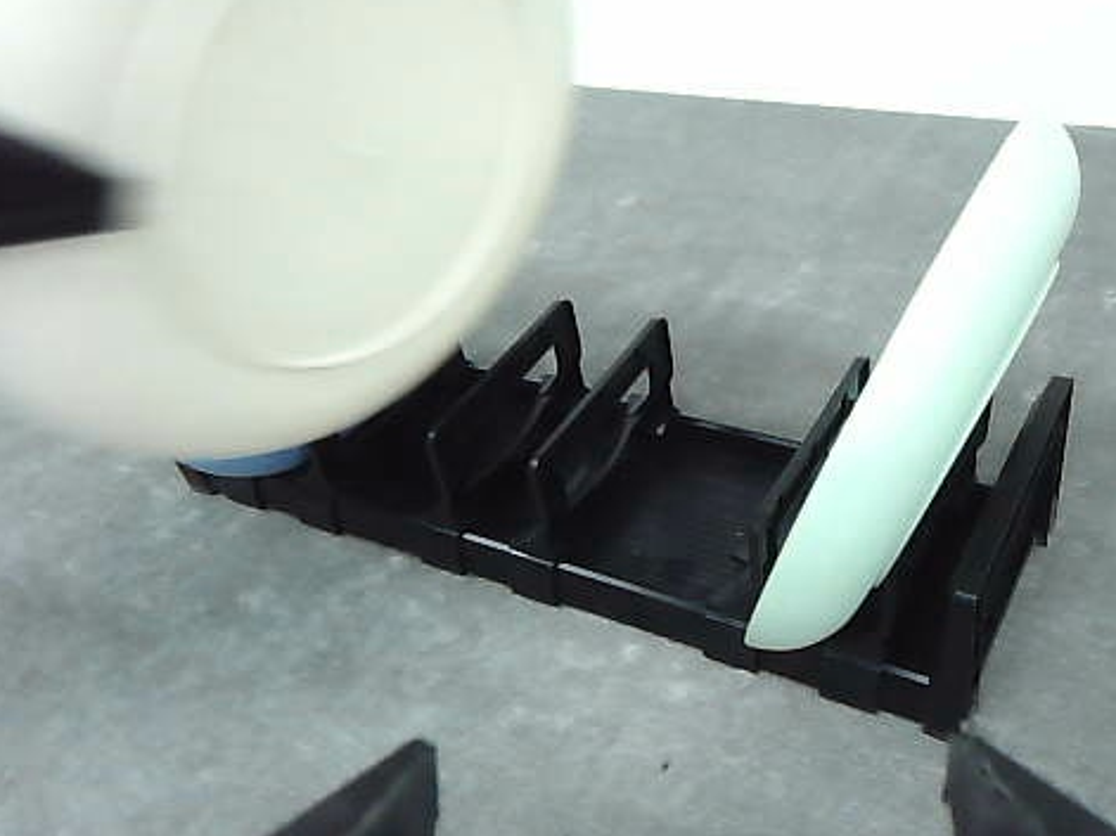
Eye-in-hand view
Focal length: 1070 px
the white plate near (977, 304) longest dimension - 170 millimeters.
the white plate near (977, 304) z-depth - 276 millimeters.
